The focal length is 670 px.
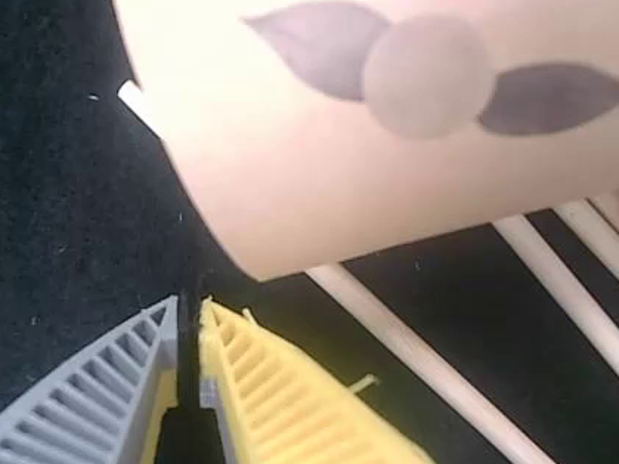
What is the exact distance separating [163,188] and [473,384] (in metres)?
0.071

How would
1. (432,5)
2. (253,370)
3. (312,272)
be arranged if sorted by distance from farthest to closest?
(312,272) > (253,370) > (432,5)

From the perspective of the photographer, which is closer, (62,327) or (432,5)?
(432,5)

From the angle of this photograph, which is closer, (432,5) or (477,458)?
(432,5)

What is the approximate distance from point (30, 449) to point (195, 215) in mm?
55

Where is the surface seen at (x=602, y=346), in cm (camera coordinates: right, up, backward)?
(5.5, -2.2, -13.4)

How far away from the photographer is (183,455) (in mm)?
127

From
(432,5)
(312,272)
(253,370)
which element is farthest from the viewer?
(312,272)

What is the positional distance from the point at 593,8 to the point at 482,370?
80 millimetres

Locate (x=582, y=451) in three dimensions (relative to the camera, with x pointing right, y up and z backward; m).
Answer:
(0.052, -0.042, -0.137)

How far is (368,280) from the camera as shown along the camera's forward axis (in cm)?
13.1

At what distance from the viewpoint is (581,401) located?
0.136 metres

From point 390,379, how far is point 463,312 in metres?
0.019

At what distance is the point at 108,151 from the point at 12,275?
0.030m

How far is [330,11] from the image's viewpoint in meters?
0.075

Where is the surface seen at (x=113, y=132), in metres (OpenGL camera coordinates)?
(-0.037, 0.019, -0.124)

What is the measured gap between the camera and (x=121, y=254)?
12.5cm

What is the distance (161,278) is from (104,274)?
0.036ft

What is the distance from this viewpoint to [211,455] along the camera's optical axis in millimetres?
127

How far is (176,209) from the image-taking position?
127 millimetres

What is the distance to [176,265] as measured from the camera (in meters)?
0.127

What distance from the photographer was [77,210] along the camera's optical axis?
0.124 meters
